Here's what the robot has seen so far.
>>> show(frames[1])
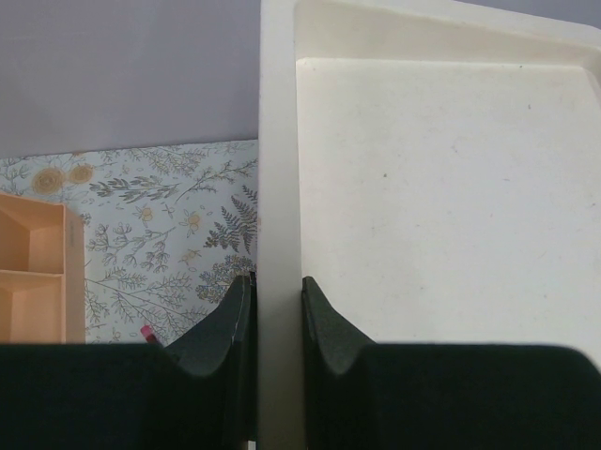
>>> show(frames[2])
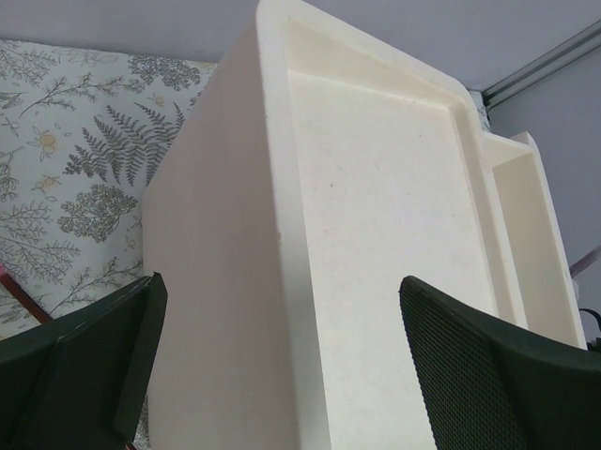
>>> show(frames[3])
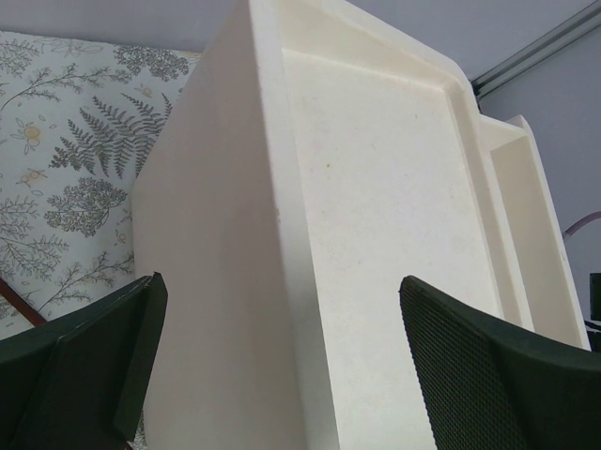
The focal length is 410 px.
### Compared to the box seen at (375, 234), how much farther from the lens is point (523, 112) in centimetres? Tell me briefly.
Close to 50.5 cm.

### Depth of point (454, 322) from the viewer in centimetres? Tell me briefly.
I'd estimate 10.1 cm.

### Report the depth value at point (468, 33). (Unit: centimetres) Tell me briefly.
Around 60.3 cm.

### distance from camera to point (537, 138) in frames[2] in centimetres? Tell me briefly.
The camera is 72.2 cm from point (537, 138) in frames[2].

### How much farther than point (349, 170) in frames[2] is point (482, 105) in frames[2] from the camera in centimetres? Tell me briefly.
It's 50.5 cm deeper.

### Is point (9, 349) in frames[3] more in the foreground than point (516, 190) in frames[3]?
yes

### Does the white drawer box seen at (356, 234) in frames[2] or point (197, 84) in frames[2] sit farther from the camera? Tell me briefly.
Point (197, 84) in frames[2] lies farther out.

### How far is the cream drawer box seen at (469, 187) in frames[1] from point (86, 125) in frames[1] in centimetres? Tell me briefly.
Close to 43.6 cm.

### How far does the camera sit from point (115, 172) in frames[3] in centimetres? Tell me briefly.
Maybe 40.3 cm.

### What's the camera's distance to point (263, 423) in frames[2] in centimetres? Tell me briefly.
Its depth is about 16.6 cm.

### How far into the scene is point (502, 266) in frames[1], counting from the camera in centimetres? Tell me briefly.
17.6 cm.

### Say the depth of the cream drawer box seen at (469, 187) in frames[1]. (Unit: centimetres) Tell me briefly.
Depth: 18.7 cm.

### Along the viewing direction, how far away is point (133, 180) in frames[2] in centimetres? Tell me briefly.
Point (133, 180) in frames[2] sits about 41.8 cm away.

